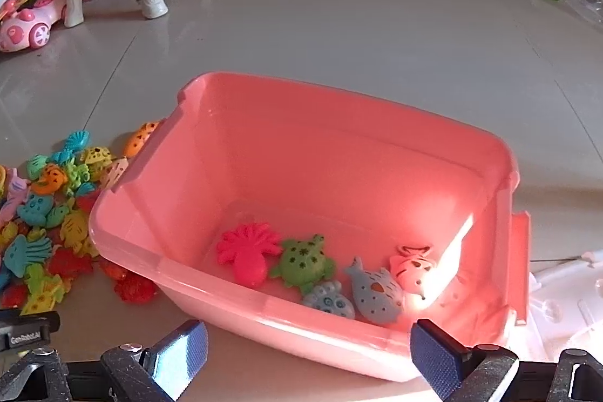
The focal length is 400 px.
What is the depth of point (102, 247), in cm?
23.2
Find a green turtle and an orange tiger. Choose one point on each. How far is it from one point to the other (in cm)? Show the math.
Green turtle: pixel (303, 262), depth ≈ 37.0 cm
Orange tiger: pixel (411, 266), depth ≈ 37.0 cm
Offset across the image ≈ 10.1 cm
Depth offset = 37.0 - 37.0 = 0.0 cm
Distance = √(offset across the image² + depth offset²) = √(10.1² + 0.0²) = 10.1 cm
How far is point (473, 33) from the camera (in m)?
0.667
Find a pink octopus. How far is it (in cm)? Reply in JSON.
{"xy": [245, 255], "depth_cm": 38.1}
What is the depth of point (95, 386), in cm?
7.8
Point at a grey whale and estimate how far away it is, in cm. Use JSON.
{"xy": [375, 287], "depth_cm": 35.5}
